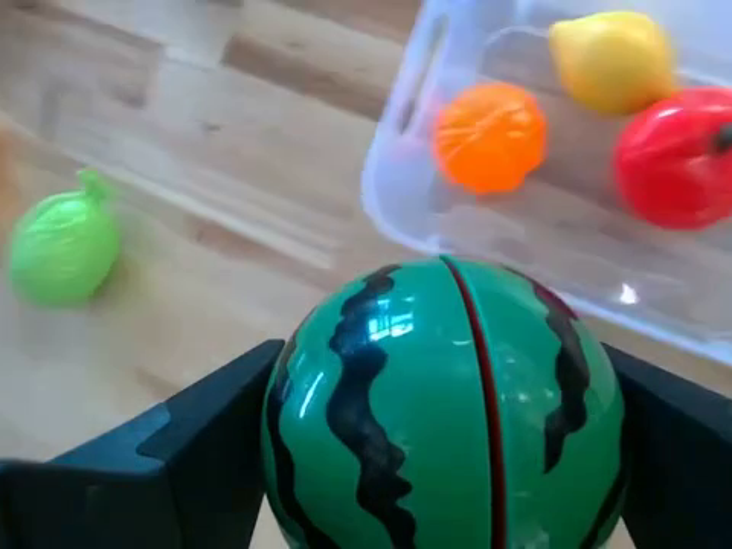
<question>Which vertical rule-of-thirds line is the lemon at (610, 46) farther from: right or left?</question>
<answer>left</answer>
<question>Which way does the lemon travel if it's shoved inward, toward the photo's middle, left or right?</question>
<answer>left</answer>
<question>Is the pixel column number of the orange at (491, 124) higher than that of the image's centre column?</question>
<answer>yes</answer>
